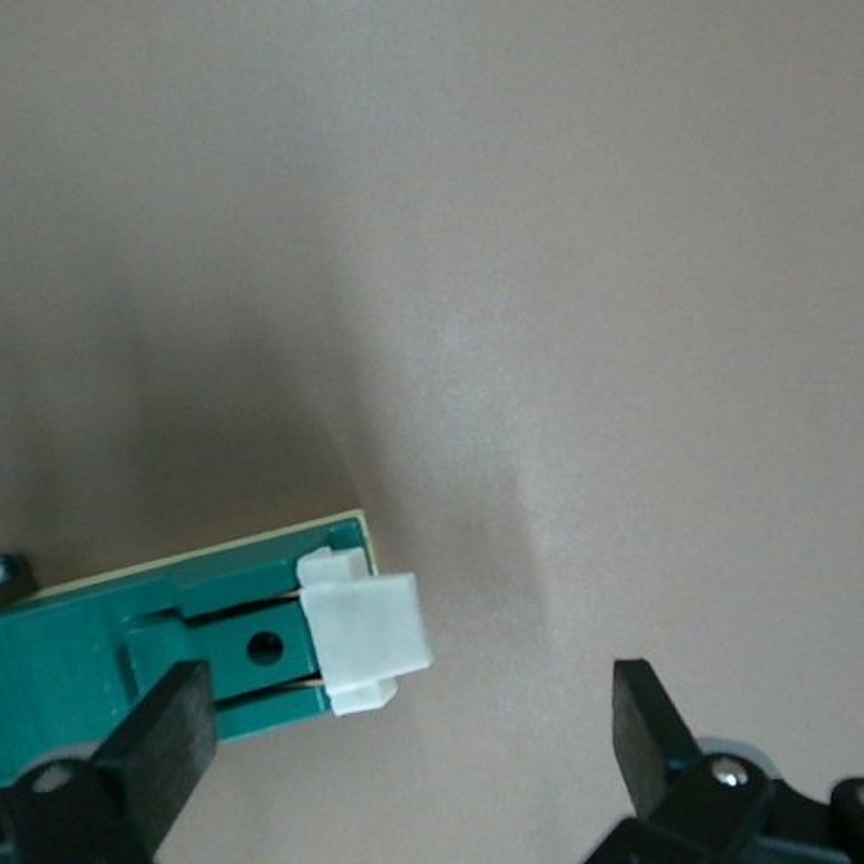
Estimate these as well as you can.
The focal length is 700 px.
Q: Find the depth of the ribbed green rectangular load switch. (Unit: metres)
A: 0.181 m
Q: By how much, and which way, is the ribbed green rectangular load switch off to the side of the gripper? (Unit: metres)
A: 0.100 m to the left
